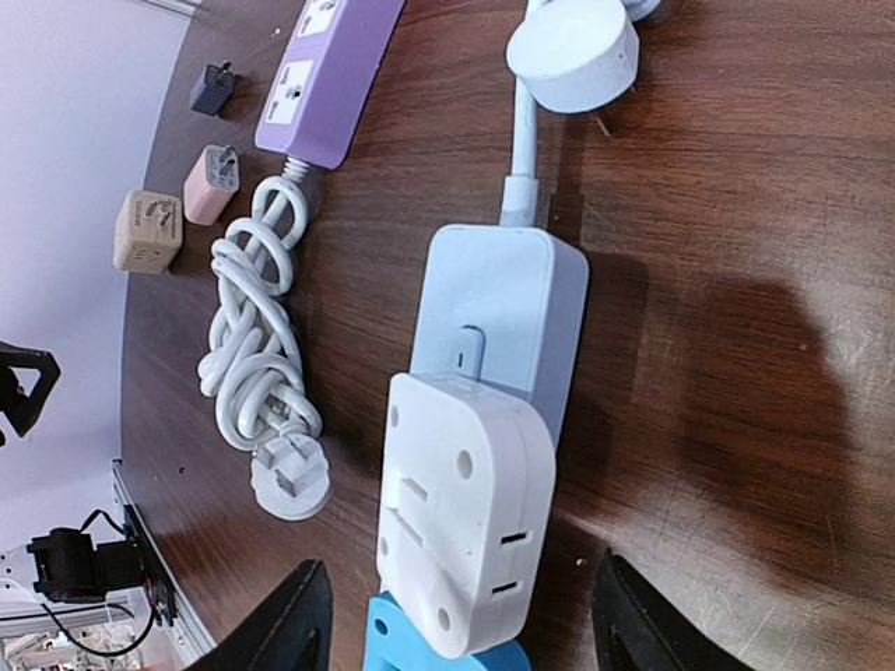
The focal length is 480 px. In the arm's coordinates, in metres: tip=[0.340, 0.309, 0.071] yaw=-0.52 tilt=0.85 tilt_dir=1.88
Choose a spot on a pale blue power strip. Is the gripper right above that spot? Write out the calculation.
Pale blue power strip: pixel (396, 646)
Where the gripper would land: (461, 586)
Offset right in the image ≈ -0.038 m
Offset up in the image ≈ -0.037 m
Image right, in the arm's axes = (cos(yaw), sin(yaw)) = (cos(-0.52), sin(-0.52)) = (0.868, -0.497)
Image up, in the arm's axes = (-sin(yaw), cos(yaw)) = (0.497, 0.868)
Move = offset right × image right + offset up × image up = -0.038 × (0.868, -0.497) + (-0.037) × (0.497, 0.868) = (-0.051, -0.013) m
New position = tip + move = (0.340, 0.309) + (-0.051, -0.013) = (0.289, 0.296) m
Length of the move = √((-0.051)² + (-0.013)²) = 0.053 m
Lined up (within 0.02 m)? 0.053 ≥ 0.02, so no
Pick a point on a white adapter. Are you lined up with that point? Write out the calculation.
White adapter: pixel (470, 464)
Where the gripper would land: (461, 586)
Offset right in the image ≈ 0.001 m
Offset up in the image ≈ 0.027 m
Image right, in the arm's axes = (cos(yaw), sin(yaw)) = (cos(-0.52), sin(-0.52)) = (0.868, -0.497)
Image up, in the arm's axes = (-sin(yaw), cos(yaw)) = (0.497, 0.868)
Move = offset right × image right + offset up × image up = 0.001 × (0.868, -0.497) + 0.027 × (0.497, 0.868) = (0.014, 0.023) m
New position = tip + move = (0.340, 0.309) + (0.014, 0.023) = (0.354, 0.332) m
Length of the move = √(0.014² + 0.023²) = 0.027 m
Lined up (within 0.02 m)? 0.027 ≥ 0.02, so no
